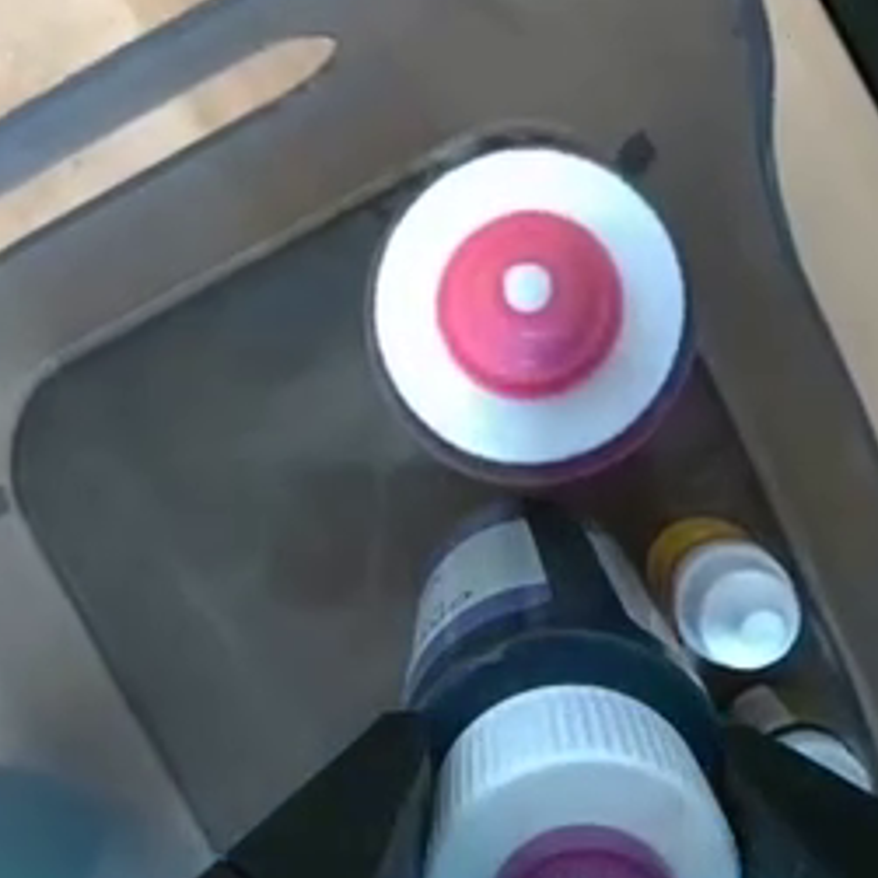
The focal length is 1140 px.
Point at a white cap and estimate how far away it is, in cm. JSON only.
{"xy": [739, 613], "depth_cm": 15.9}
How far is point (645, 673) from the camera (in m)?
0.107
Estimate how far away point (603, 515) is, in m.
0.201
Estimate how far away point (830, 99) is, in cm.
18.9
